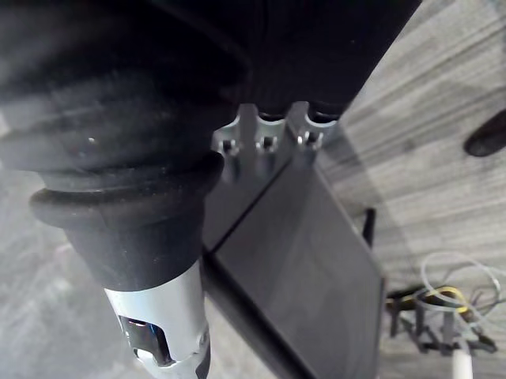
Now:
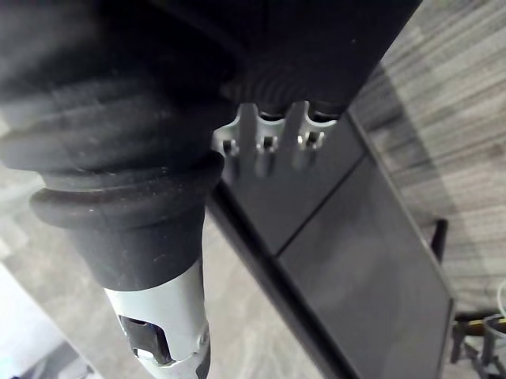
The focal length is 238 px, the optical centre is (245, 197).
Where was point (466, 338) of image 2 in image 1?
[402, 313]
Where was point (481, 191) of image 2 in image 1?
[399, 181]
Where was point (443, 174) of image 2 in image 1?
[368, 167]
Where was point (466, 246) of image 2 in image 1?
[393, 231]
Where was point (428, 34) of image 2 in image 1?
hidden
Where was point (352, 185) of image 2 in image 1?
[287, 179]
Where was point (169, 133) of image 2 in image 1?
on the gripper
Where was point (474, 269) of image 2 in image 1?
[401, 250]
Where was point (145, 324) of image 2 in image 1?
on the gripper
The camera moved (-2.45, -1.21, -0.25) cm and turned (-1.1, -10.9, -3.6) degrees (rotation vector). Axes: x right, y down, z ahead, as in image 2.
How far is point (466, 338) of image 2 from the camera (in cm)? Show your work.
Match in image 1: (402, 313)
Lens distortion: too large to triangulate
Depth by eye: about 74.0 cm
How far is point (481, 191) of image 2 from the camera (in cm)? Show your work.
Match in image 1: (399, 181)
Lens distortion: small
Corrected for the turn = (399, 181) rotated by (1.1, 10.9, 3.6) degrees = (475, 186)
Shift in x = 475 - 481 = -6 px, too small to triangulate
Depth by eye: about 55.2 cm
